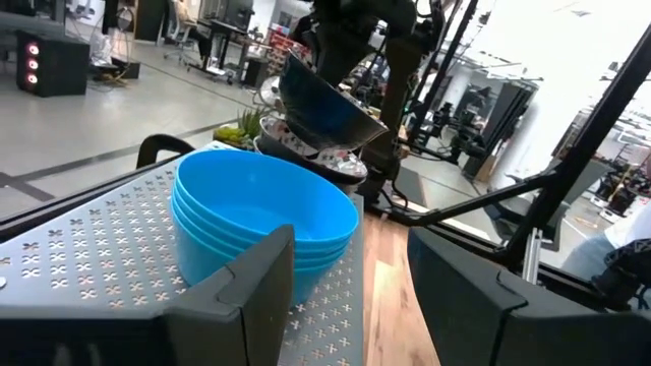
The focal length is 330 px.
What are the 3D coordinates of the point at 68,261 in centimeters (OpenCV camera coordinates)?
(-15.2, 4.5, 19.1)

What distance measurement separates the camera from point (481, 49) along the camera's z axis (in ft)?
12.823

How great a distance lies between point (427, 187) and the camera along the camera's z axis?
3.617 metres

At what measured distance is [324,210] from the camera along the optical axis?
0.831 ft

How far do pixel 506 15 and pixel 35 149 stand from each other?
4.560 meters

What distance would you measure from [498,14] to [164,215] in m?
4.481

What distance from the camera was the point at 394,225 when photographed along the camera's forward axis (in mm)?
761

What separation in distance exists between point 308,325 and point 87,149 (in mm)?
2784

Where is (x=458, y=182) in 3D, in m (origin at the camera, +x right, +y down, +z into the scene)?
(1.615, -0.043, 4.068)

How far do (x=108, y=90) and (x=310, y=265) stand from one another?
14.446 feet

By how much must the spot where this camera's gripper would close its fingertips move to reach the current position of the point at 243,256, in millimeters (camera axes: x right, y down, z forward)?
(-30, -2, -30)

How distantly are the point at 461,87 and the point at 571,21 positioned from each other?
127.6 cm

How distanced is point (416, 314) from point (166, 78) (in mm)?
5505

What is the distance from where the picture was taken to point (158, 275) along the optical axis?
205 millimetres

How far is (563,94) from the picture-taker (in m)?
3.711

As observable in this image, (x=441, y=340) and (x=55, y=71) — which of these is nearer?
(x=441, y=340)

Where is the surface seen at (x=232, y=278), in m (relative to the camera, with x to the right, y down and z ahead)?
(-0.020, 0.019, 0.068)

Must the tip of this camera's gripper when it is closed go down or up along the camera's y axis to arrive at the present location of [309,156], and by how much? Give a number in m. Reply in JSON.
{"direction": "up", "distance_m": 0.045}

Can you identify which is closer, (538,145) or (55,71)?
(55,71)

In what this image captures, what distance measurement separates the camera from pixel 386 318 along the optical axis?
455 mm

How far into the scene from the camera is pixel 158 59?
5.271 m

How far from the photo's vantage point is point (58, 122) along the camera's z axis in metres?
2.589

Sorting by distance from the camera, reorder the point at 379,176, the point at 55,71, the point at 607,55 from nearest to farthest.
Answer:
the point at 379,176
the point at 55,71
the point at 607,55

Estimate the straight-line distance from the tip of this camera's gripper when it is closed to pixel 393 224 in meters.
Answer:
0.674

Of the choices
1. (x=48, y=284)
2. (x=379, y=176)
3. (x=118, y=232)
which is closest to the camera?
(x=48, y=284)

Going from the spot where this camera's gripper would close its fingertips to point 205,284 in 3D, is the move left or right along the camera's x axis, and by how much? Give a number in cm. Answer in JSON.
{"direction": "left", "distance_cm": 3.4}
